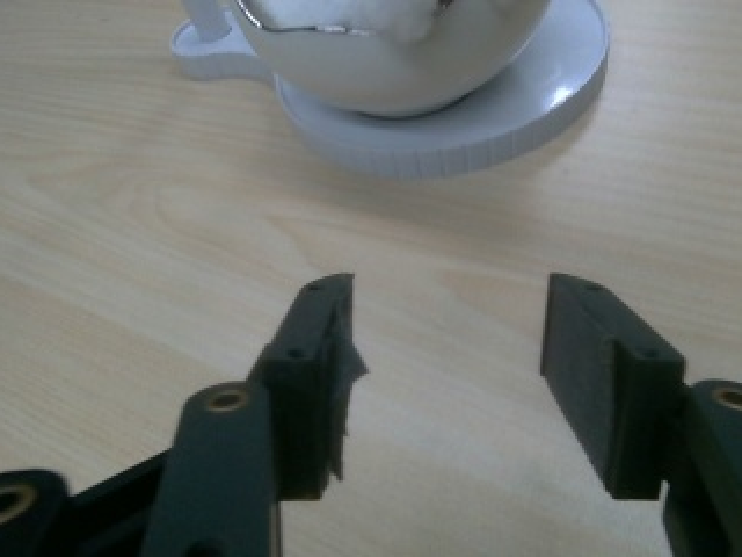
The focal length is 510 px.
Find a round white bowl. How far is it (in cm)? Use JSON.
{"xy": [376, 75], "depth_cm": 18.5}
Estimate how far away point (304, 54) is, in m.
0.180
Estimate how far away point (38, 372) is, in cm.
19.9
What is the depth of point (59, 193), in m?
0.263
